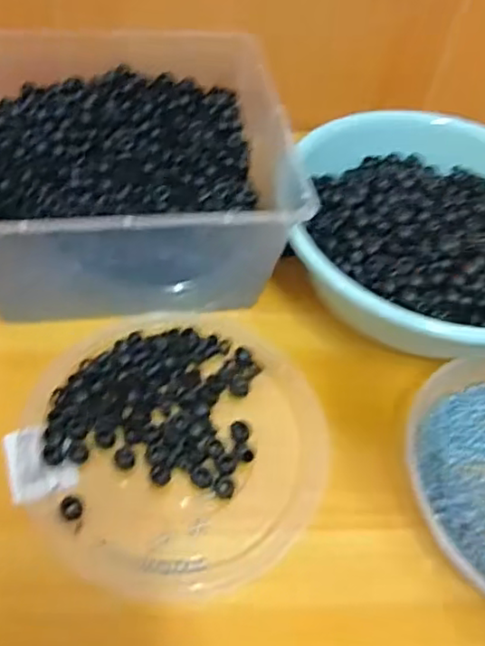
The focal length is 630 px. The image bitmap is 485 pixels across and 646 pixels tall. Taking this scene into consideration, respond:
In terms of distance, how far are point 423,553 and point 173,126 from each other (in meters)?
0.474

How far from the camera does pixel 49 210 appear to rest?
56.0 centimetres

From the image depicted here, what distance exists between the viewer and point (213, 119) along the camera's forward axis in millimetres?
668

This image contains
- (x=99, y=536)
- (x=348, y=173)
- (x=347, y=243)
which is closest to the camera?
(x=99, y=536)

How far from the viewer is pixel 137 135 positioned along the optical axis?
655 mm

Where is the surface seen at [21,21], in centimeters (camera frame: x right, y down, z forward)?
(-23.2, -31.7, 62.5)

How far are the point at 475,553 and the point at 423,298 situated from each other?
199 mm

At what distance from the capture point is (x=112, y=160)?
63.9 centimetres

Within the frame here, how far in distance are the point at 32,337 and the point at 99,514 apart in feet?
0.723

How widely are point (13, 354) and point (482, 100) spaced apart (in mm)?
636

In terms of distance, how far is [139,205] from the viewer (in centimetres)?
64.0

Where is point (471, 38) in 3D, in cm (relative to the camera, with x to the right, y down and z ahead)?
(26.9, -33.6, 72.9)

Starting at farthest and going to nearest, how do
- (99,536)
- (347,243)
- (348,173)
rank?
(348,173)
(347,243)
(99,536)

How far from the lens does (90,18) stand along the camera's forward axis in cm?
63.8

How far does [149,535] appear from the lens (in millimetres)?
467

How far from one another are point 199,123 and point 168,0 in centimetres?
13.2

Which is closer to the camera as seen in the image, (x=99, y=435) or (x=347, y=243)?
(x=99, y=435)

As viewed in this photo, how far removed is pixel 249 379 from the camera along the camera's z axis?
55.5 centimetres

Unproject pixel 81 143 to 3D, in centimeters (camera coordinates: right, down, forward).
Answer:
(-16.4, -18.4, 62.1)

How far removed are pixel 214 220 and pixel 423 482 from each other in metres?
0.257

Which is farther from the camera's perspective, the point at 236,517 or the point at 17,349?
the point at 17,349

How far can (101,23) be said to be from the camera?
64.3cm

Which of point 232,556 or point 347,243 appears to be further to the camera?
point 347,243
